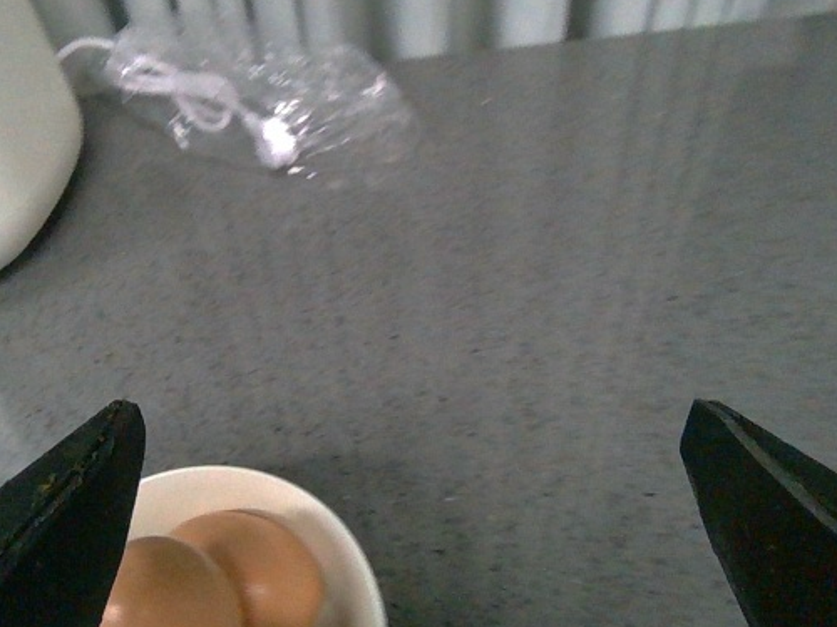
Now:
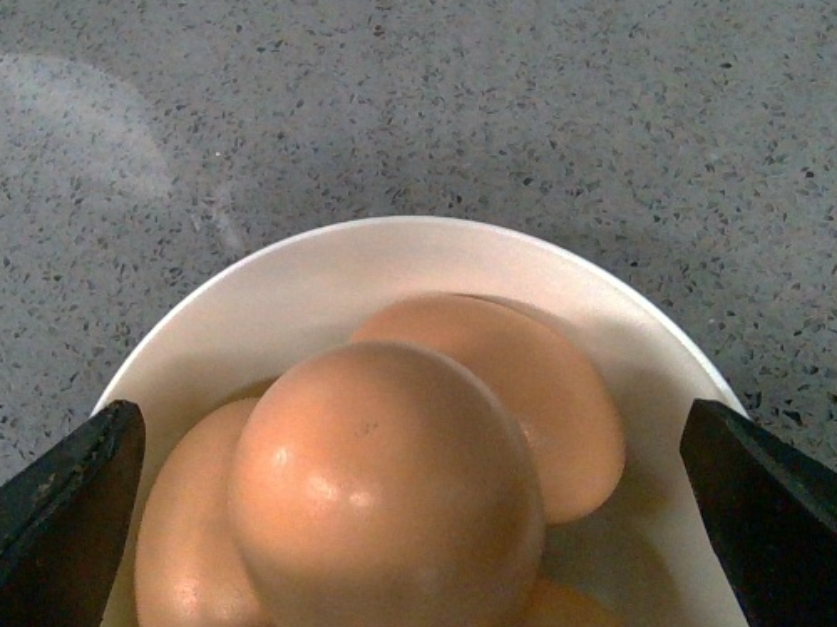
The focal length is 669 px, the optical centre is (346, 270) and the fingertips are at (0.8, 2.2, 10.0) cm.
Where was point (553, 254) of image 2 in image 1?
[275, 483]
